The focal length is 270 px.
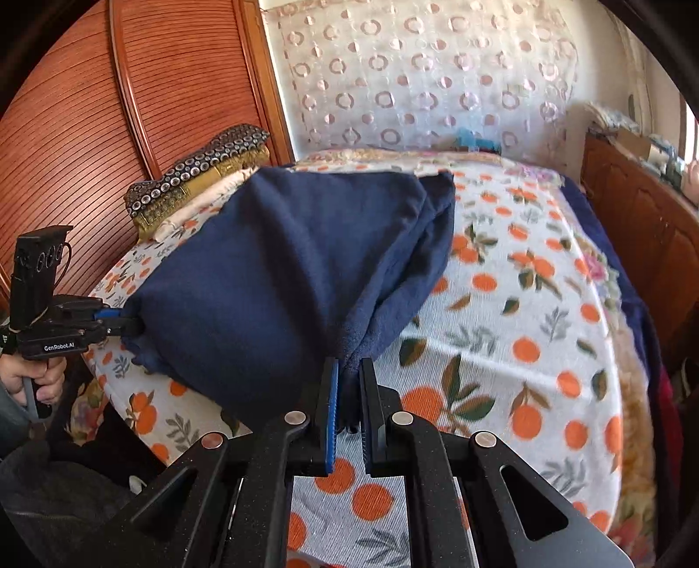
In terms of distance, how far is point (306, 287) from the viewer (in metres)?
0.165

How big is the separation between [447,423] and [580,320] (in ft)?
0.397

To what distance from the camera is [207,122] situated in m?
0.846

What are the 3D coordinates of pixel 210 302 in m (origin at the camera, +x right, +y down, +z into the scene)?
(-0.097, 0.003, 0.172)

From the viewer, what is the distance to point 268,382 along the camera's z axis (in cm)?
13.9

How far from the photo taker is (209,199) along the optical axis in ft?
1.343

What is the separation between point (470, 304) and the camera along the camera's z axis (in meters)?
0.163

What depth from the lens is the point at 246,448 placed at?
0.066 meters

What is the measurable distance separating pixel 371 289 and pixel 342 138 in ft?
7.443

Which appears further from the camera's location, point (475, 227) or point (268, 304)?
point (475, 227)

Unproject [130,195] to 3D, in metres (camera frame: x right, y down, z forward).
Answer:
(-0.365, -0.172, 0.317)

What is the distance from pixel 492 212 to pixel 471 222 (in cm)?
3.7

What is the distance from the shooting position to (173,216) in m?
0.367

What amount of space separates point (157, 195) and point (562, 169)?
7.522ft

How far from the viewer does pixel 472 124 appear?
151.4 cm

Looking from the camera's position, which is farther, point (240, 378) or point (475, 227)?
point (475, 227)

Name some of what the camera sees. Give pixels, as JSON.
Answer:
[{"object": "wooden wardrobe", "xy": [131, 109]}]

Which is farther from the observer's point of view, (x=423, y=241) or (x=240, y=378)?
(x=423, y=241)
